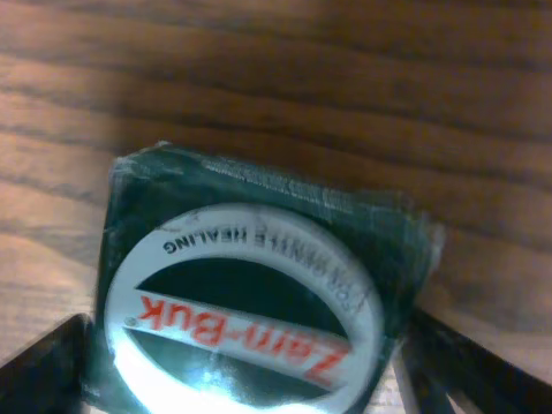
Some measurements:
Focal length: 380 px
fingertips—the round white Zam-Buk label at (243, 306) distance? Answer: around 2.6 centimetres
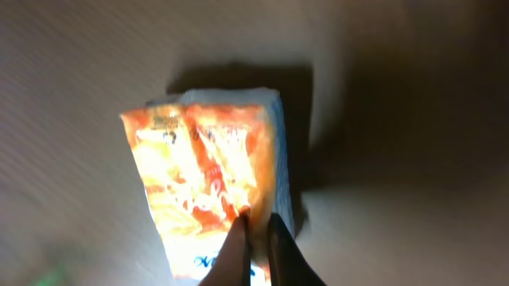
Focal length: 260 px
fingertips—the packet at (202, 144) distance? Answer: around 3.8 centimetres
